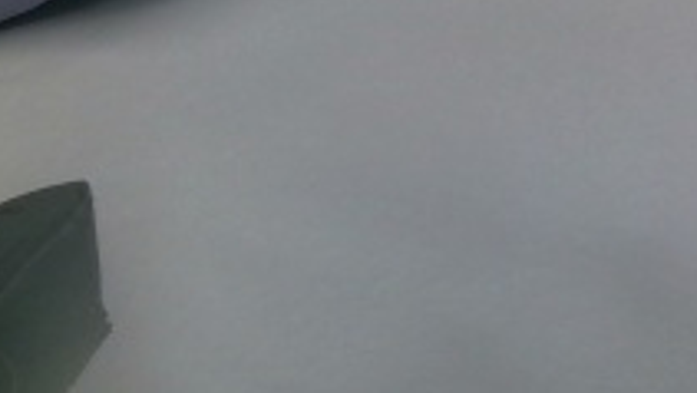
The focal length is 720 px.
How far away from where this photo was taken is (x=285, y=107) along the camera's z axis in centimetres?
20.0

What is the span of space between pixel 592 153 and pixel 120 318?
119 mm

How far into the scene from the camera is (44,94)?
0.21 m

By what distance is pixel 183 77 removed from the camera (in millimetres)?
212

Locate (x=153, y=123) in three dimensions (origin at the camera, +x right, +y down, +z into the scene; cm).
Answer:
(-5.4, -2.0, 19.8)

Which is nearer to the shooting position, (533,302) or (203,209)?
(533,302)

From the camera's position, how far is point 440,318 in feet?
0.50

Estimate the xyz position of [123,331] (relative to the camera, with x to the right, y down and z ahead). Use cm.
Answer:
(-4.7, 2.8, 15.4)

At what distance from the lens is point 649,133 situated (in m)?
0.18

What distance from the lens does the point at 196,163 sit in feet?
0.61

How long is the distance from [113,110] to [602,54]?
5.59 inches

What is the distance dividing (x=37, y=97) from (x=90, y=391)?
4.02 inches

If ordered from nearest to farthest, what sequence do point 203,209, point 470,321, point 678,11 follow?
point 470,321
point 203,209
point 678,11

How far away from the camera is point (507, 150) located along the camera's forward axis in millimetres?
183

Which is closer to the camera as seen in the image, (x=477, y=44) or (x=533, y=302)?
(x=533, y=302)

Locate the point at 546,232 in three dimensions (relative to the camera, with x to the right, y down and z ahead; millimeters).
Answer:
(45, 8, 164)

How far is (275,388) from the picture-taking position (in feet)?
0.47

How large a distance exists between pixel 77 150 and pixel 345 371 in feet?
0.33

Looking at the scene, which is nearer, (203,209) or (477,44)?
(203,209)

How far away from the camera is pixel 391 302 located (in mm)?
154

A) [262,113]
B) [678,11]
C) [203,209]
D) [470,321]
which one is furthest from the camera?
[678,11]
